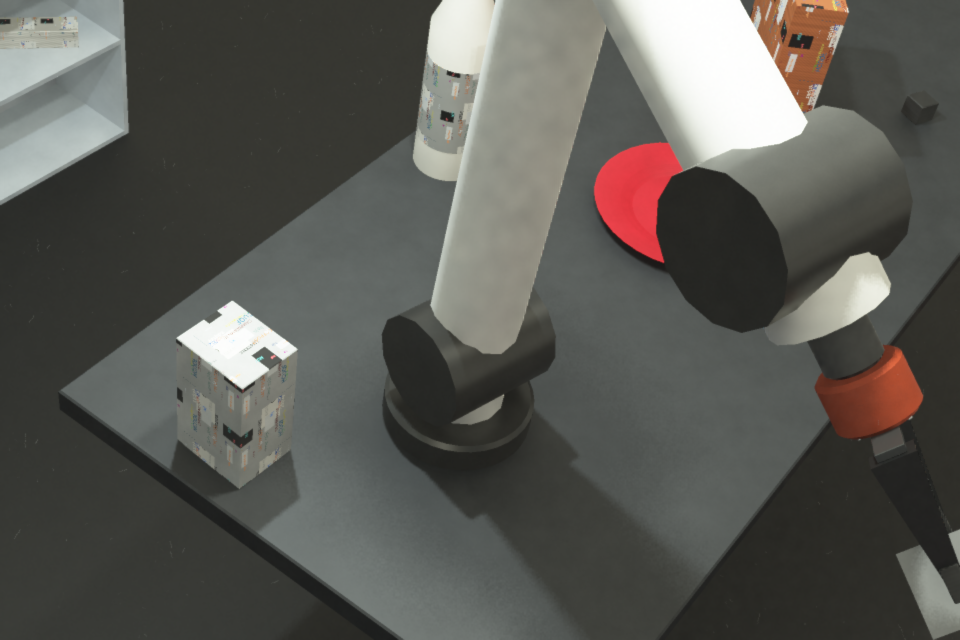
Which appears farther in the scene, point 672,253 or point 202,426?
point 202,426

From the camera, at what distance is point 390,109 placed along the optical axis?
117.79 inches

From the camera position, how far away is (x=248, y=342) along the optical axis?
4.309ft

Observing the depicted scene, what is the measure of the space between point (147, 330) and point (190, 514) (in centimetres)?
82.2

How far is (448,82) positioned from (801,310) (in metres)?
0.753

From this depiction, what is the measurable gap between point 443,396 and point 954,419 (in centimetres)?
151.8

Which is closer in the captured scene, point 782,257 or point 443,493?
point 782,257

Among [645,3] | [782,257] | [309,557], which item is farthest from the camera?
[309,557]

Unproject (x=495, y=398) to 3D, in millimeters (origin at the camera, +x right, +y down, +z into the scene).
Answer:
(14, 72, 1392)

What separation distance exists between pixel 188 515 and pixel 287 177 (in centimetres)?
78.7

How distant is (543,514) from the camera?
1.402 m

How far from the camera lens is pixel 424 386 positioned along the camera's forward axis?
137.4 cm

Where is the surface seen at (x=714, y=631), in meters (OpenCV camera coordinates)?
(0.346, 0.460, 2.241)

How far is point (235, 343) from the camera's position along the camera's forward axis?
1.311m

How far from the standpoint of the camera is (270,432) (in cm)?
136.2

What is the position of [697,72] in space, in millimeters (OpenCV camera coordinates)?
(136, -155, 950)

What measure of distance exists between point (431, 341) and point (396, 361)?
3.01 inches

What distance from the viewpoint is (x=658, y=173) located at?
1761 millimetres

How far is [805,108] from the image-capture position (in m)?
1.758

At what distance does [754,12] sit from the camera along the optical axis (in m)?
1.850

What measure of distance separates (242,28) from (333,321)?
1.718 meters

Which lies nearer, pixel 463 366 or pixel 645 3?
pixel 645 3

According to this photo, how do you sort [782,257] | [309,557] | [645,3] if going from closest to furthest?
[782,257]
[645,3]
[309,557]
